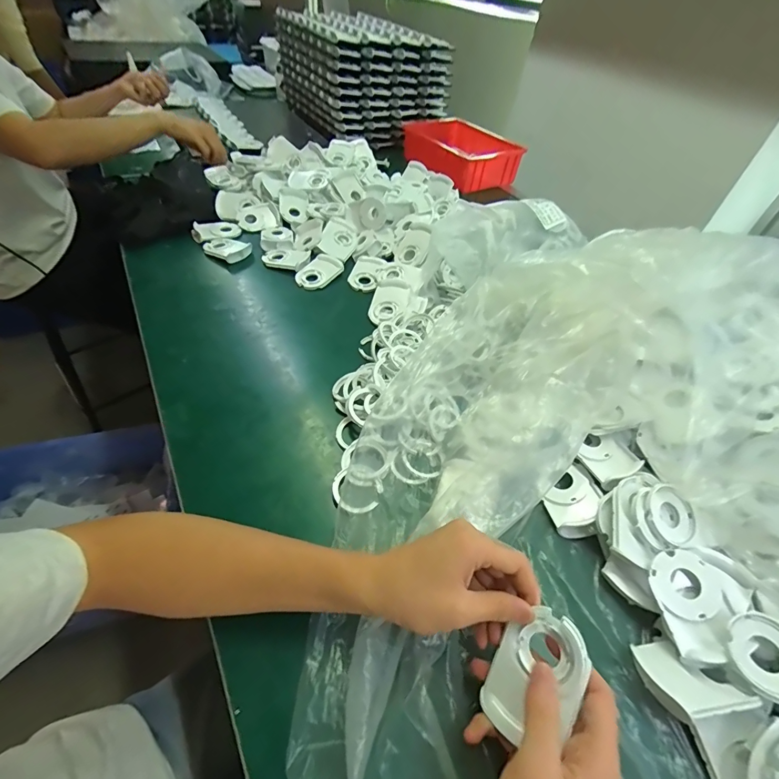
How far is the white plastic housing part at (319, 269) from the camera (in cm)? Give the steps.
Endpoints: (301, 287), (336, 257)
Real size ≈ 7.7 cm
Size in pixels = sqrt((336 - 301)^2 + (287 - 257)^2) = 46 px
Focal length ≈ 390 px
Distance = focal length * real size / size in pixels = 390 * 7.7 / 46 = 65.3 cm
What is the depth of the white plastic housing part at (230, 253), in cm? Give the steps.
Endpoints: (203, 243), (250, 254)
Real size ≈ 8.5 cm
Size in pixels = sqrt((250 - 203)^2 + (254 - 243)^2) = 48 px
Distance = focal length * real size / size in pixels = 390 * 8.5 / 48 = 69.1 cm
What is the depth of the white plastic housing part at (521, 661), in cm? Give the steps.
Endpoints: (564, 616), (513, 746)
Real size ≈ 9.6 cm
Size in pixels = sqrt((564 - 513)^2 + (746 - 616)^2) = 140 px
Distance = focal length * real size / size in pixels = 390 * 9.6 / 140 = 26.7 cm
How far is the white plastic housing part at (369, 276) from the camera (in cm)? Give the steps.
Endpoints: (377, 257), (356, 290)
Real size ≈ 6.7 cm
Size in pixels = sqrt((377 - 356)^2 + (290 - 257)^2) = 39 px
Distance = focal length * real size / size in pixels = 390 * 6.7 / 39 = 67.0 cm
